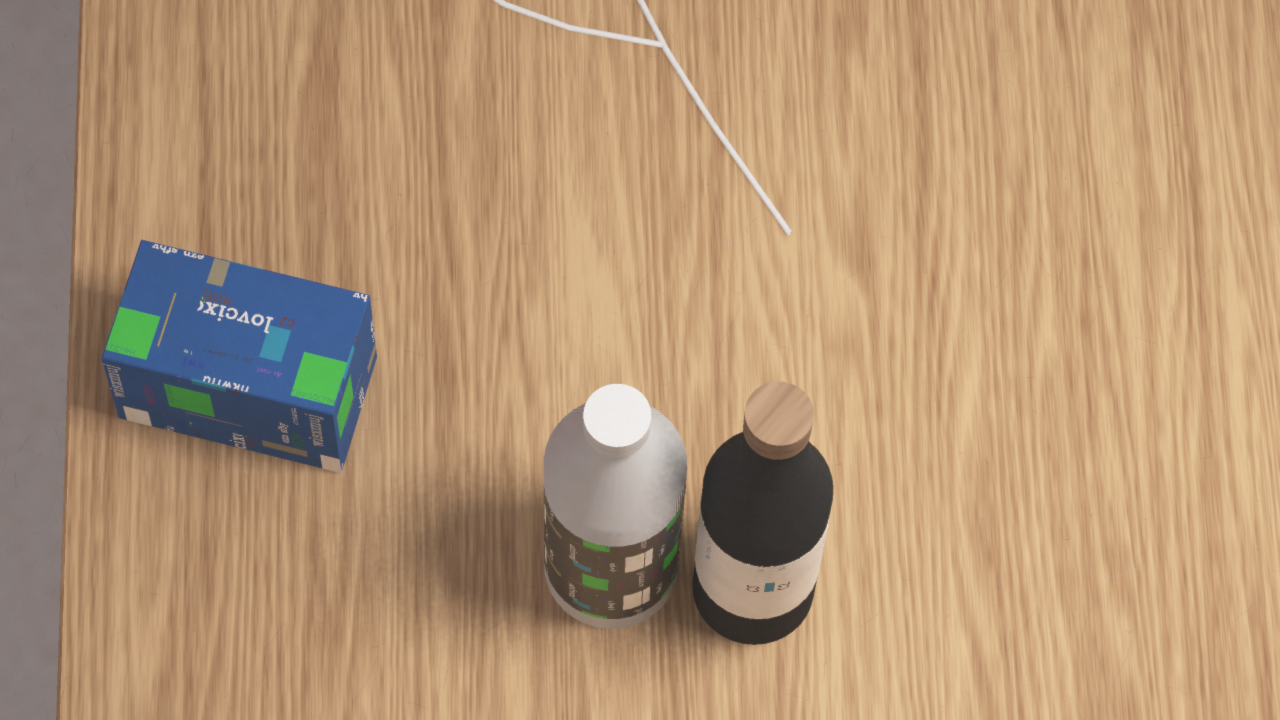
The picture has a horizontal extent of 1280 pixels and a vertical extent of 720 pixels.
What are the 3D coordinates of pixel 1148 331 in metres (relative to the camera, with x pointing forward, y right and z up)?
(1.893, 0.257, 0.014)

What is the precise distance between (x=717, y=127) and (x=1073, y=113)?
0.185 metres

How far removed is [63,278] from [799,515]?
1209 mm

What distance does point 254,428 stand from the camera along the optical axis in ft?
5.991

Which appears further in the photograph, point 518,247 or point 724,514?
point 518,247

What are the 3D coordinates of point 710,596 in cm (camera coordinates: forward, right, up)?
(179.0, 3.4, -11.3)

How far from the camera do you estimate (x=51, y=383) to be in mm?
2746

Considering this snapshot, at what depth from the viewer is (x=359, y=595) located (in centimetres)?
183.0

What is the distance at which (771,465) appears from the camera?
1641 millimetres

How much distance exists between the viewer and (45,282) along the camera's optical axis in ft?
9.110

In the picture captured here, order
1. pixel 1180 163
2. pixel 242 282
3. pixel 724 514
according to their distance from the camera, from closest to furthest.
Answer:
pixel 724 514
pixel 242 282
pixel 1180 163

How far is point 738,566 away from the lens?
172.6 centimetres

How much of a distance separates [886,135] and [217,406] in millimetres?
379

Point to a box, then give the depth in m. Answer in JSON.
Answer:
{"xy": [240, 355], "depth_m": 1.791}

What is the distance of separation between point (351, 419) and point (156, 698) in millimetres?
166

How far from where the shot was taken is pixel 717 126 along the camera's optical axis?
6.327ft

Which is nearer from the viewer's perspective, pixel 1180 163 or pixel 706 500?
pixel 706 500

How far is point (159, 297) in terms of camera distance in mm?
1802
